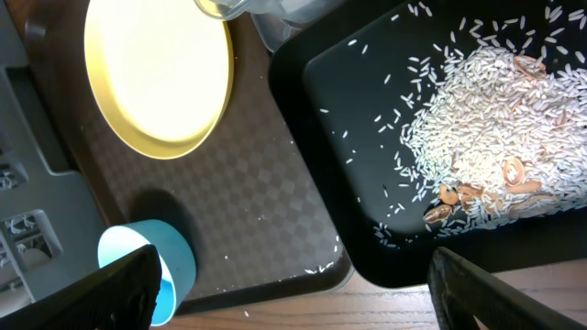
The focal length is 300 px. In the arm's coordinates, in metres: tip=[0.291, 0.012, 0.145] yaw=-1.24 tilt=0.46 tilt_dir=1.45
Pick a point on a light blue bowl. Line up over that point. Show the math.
Light blue bowl: pixel (125, 237)
Spot straight below the gripper: (373, 165)
Gap right in the picture: about -0.248 m
Gap up in the picture: about -0.097 m
Picture right, in the arm's axes = (cos(yaw), sin(yaw)) = (cos(-1.24), sin(-1.24)) = (0.325, -0.946)
Picture up, in the arm's axes = (-sin(yaw), cos(yaw)) = (0.946, 0.325)
Move = gap right * picture right + gap up * picture up = -0.248 * (0.325, -0.946) + (-0.097) * (0.946, 0.325) = (-0.172, 0.203) m
Target = tip + move = (0.291, 0.012) + (-0.172, 0.203) = (0.119, 0.215) m
Distance to move = sqrt((-0.172)^2 + 0.203^2) = 0.266 m
Lined up already (within 0.02 m)? 0.266 >= 0.02, so no
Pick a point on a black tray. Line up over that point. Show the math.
Black tray: pixel (325, 77)
Spot straight below the gripper: (373, 165)
Gap right in the picture: about -0.041 m
Gap up in the picture: about 0.067 m
Picture right, in the arm's axes = (cos(yaw), sin(yaw)) = (cos(-1.24), sin(-1.24)) = (0.325, -0.946)
Picture up, in the arm's axes = (-sin(yaw), cos(yaw)) = (0.946, 0.325)
Move = gap right * picture right + gap up * picture up = -0.041 * (0.325, -0.946) + 0.067 * (0.946, 0.325) = (0.050, 0.061) m
Target = tip + move = (0.291, 0.012) + (0.050, 0.061) = (0.341, 0.073) m
Distance to move = sqrt(0.050^2 + 0.061^2) = 0.079 m
Lined up already (within 0.02 m)? 0.079 >= 0.02, so no
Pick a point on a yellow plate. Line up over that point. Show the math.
Yellow plate: pixel (158, 46)
Spot straight below the gripper: (373, 165)
Gap right in the picture: about -0.214 m
Gap up in the picture: about 0.101 m
Picture right, in the arm's axes = (cos(yaw), sin(yaw)) = (cos(-1.24), sin(-1.24)) = (0.325, -0.946)
Picture up, in the arm's axes = (-sin(yaw), cos(yaw)) = (0.946, 0.325)
Move = gap right * picture right + gap up * picture up = -0.214 * (0.325, -0.946) + 0.101 * (0.946, 0.325) = (0.026, 0.235) m
Target = tip + move = (0.291, 0.012) + (0.026, 0.235) = (0.317, 0.247) m
Distance to move = sqrt(0.026^2 + 0.235^2) = 0.236 m
Lined up already (within 0.02 m)? 0.236 >= 0.02, so no
